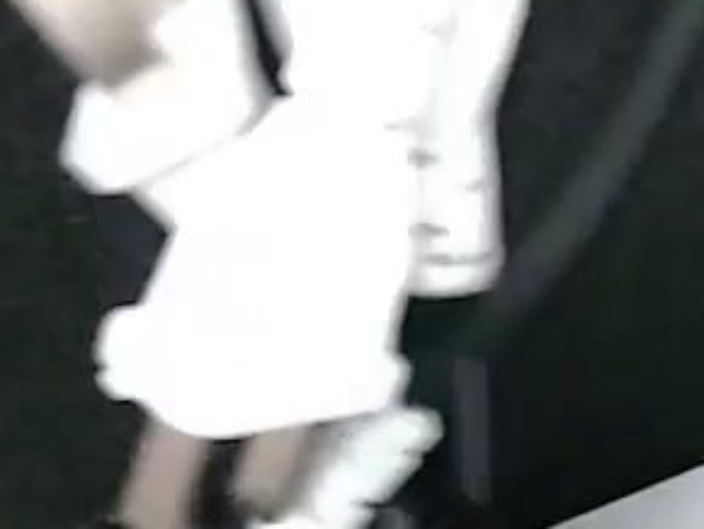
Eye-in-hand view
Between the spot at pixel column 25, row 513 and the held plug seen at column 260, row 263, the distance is 5.4 centimetres.
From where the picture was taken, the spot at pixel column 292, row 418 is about 9.2 centimetres away.
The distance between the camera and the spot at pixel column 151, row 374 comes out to 9.0 centimetres.
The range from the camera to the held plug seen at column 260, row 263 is 8.9 centimetres.
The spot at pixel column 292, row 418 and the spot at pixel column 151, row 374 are 1.2 centimetres apart.
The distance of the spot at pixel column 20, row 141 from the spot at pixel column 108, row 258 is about 1.4 centimetres.
